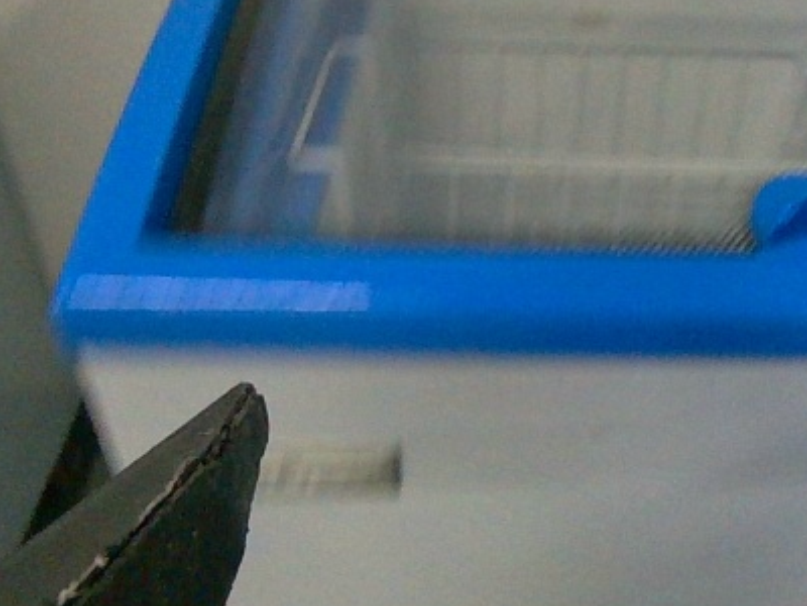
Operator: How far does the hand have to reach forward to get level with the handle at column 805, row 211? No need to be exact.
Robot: 0.17 m.
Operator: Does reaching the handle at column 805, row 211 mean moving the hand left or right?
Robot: Right.
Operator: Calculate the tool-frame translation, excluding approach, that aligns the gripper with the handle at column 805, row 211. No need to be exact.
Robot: 0.09 m to the right; 0.06 m down.
